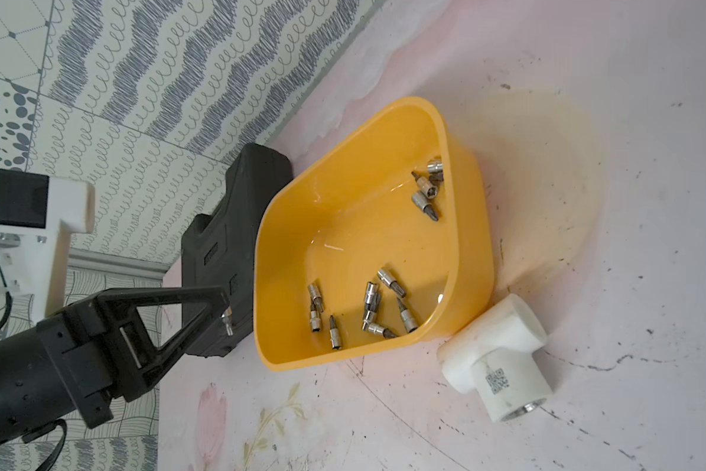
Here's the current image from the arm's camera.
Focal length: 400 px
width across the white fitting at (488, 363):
5.8 centimeters
